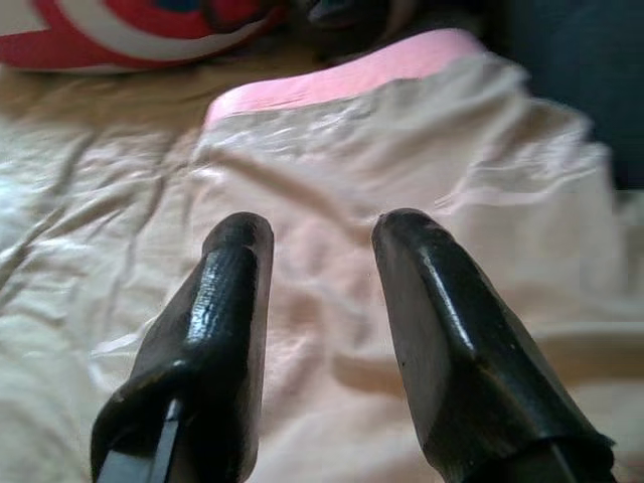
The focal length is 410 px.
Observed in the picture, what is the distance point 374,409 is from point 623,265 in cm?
14.8

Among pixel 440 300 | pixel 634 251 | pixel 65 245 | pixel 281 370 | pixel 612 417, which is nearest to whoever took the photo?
pixel 440 300

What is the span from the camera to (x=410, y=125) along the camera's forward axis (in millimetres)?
374

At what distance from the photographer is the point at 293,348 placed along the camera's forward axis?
262 millimetres

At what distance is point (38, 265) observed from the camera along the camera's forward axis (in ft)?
1.626

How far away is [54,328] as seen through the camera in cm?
43.8

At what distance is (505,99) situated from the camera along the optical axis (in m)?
0.343

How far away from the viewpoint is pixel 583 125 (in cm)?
30.8

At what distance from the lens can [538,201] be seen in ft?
0.847

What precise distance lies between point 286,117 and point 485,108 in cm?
19.8

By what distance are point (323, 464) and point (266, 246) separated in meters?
0.175

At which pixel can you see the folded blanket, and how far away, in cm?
(423,132), 36.1 cm

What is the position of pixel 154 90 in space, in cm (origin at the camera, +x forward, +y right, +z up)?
(71.7, -29.8, 26.0)

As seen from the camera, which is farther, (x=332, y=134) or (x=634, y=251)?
(x=332, y=134)

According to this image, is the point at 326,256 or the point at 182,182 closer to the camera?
the point at 326,256

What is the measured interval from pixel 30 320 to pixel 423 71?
512 mm

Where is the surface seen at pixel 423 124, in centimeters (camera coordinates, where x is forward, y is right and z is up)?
(36.7, 9.2, 10.2)

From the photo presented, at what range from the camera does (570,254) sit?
21.9cm
